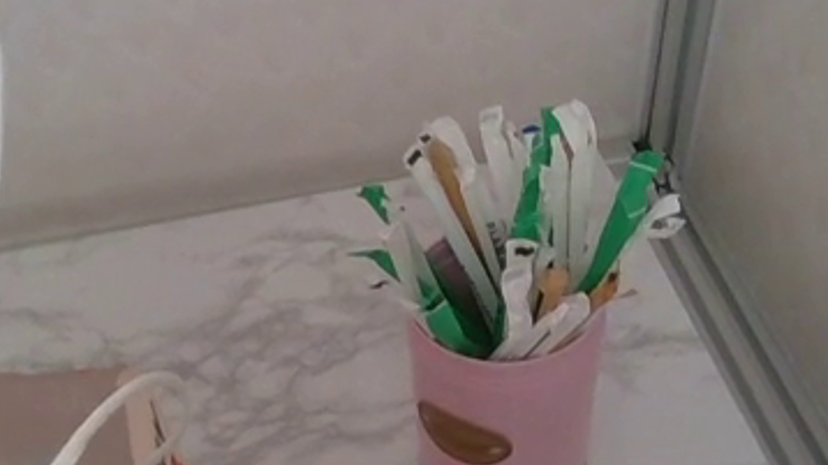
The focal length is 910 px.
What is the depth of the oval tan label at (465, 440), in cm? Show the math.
Physical span ~ 5.2 cm
Edges: (421, 421), (506, 459)
Apparent span = sqrt((506 - 421)**2 + (459 - 421)**2) = 93 px
Depth = focal length * physical span / apparent span = 910 * 5.2 / 93 = 50.9 cm
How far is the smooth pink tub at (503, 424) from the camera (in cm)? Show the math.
Physical span ~ 9.4 cm
Edges: (419, 427), (590, 415)
Apparent span = sqrt((590 - 419)**2 + (427 - 415)**2) = 171 px
Depth = focal length * physical span / apparent span = 910 * 9.4 / 171 = 50.0 cm
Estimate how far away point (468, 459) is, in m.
0.503
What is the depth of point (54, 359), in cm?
68.6
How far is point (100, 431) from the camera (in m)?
0.341
